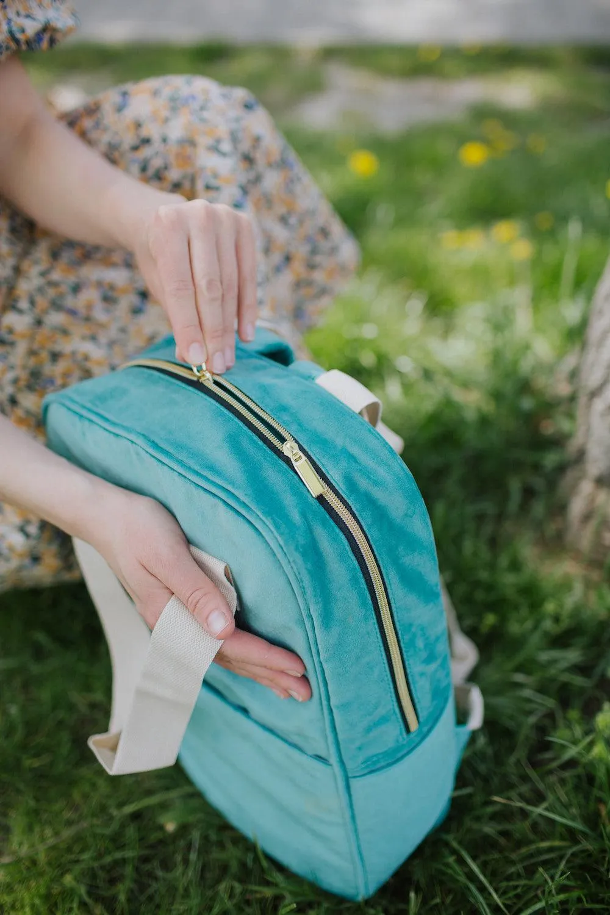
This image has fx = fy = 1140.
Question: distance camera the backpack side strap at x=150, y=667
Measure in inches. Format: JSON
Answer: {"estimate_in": 26.6}

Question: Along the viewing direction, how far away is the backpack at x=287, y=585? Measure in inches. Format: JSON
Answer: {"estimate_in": 25.0}

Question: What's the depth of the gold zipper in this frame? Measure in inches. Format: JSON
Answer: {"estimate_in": 25.4}

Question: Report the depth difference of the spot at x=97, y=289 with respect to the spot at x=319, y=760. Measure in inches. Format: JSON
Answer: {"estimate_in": 6.4}

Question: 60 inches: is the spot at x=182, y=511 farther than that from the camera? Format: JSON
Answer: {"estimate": false}

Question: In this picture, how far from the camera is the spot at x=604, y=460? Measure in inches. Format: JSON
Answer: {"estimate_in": 36.2}

